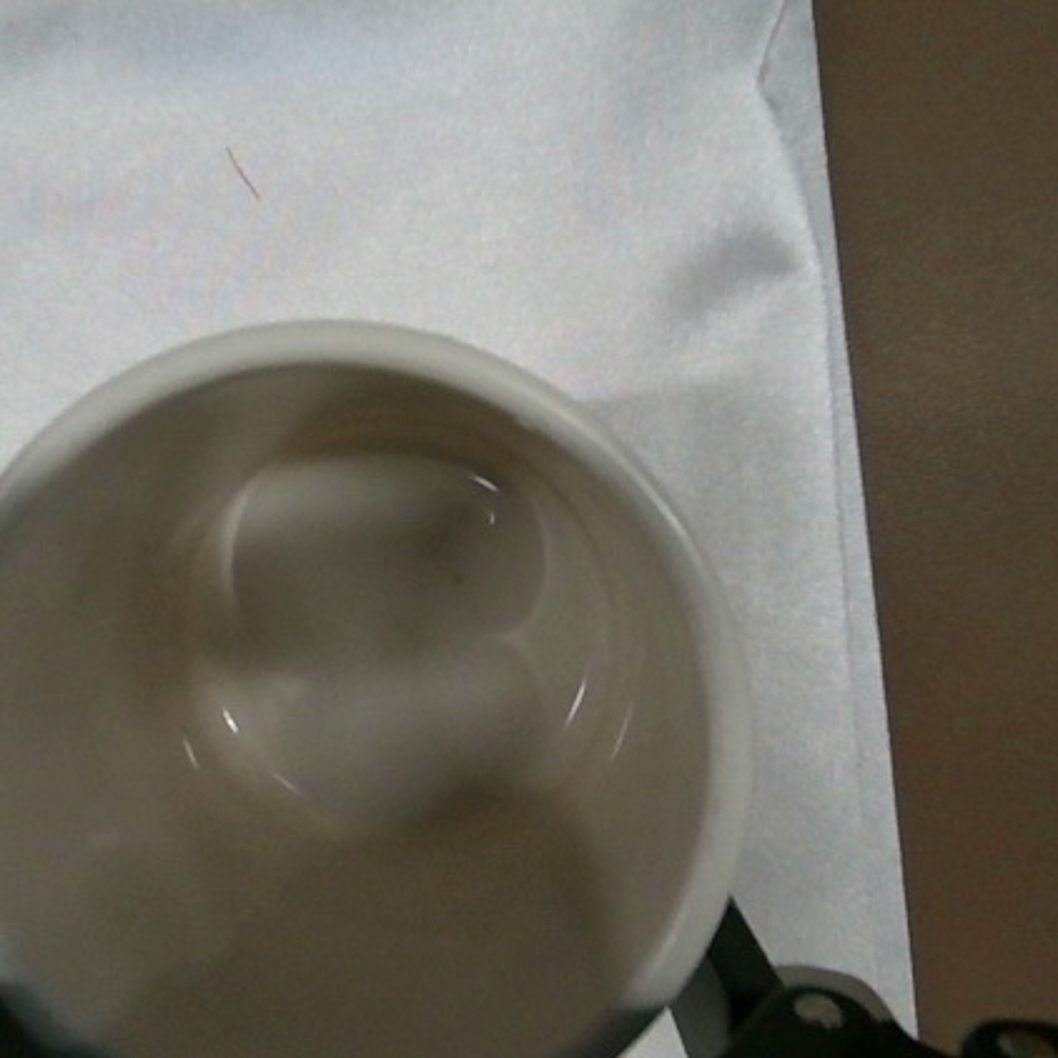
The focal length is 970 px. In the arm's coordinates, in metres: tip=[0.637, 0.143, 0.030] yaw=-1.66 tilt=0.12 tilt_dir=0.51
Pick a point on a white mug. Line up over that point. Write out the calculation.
White mug: at (332, 735)
Spot straight below the gripper: (383, 873)
Gap right in the picture ≈ -0.011 m
Gap up in the picture ≈ 0.020 m
Picture right, in the arm's axes = (cos(yaw), sin(yaw)) = (cos(-1.66), sin(-1.66)) = (-0.089, -0.996)
Picture up, in the arm's axes = (-sin(yaw), cos(yaw)) = (0.996, -0.089)
Move = gap right × picture right + gap up × picture up = -0.011 × (-0.089, -0.996) + 0.020 × (0.996, -0.089) = (0.021, 0.009) m
Goal = tip + move = (0.637, 0.143) + (0.021, 0.009) = (0.658, 0.152) m
Distance to move = √(0.021² + 0.009²) = 0.023 m
Already lined up (within 0.02 m)? 0.023 ≥ 0.02, so no
